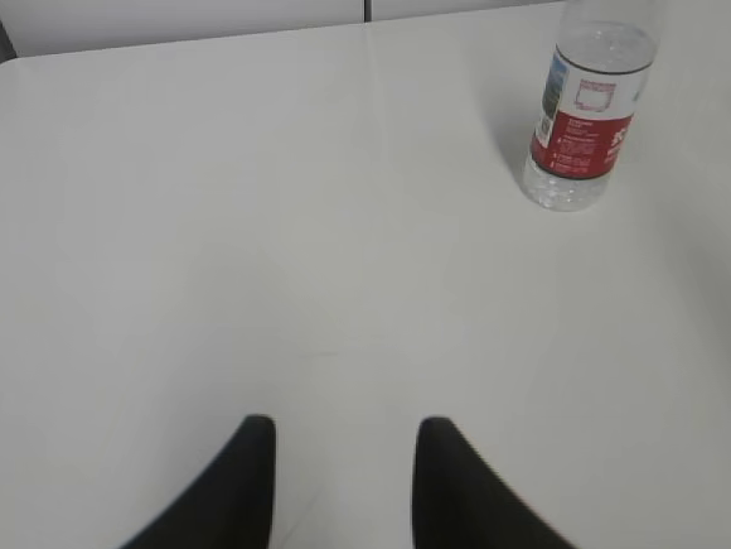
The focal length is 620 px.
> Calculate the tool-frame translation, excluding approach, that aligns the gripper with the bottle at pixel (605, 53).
right: 16.1 cm, then up: 6.9 cm
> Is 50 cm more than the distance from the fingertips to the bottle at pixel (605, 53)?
yes
